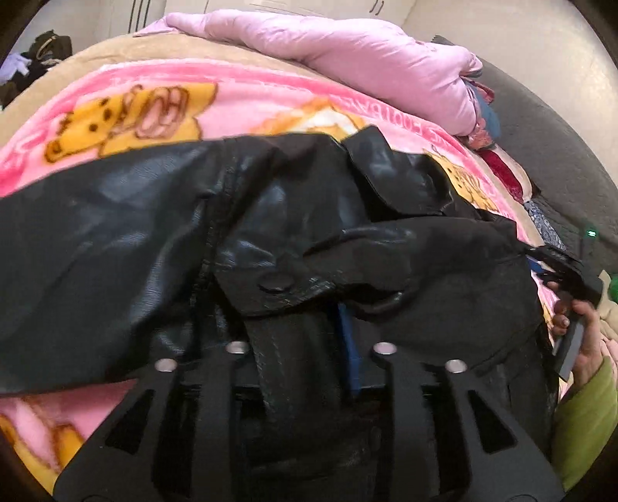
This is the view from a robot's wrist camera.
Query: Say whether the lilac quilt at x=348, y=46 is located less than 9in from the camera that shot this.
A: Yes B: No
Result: B: No
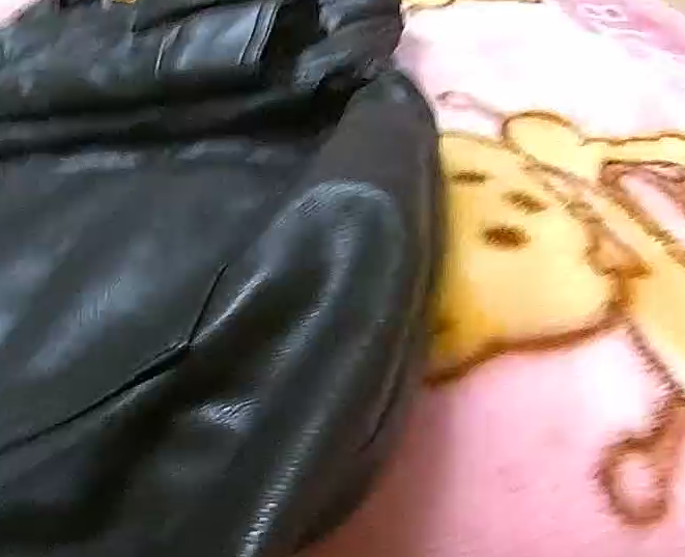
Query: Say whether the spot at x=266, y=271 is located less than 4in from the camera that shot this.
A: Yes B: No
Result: B: No
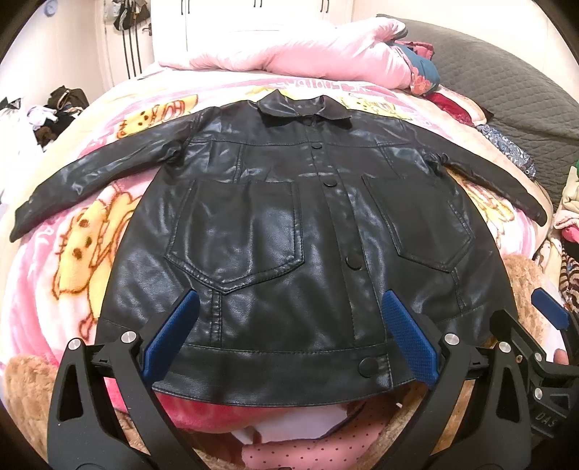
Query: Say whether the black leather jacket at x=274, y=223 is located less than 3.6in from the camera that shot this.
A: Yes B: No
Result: B: No
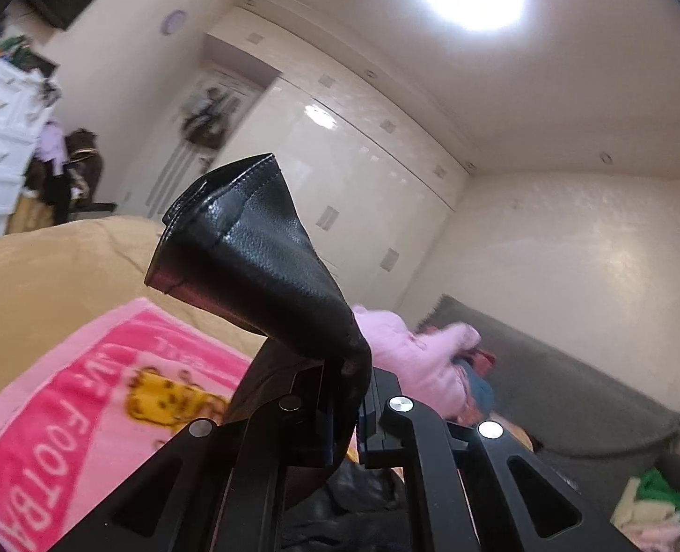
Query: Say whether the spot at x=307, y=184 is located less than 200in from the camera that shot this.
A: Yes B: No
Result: A: Yes
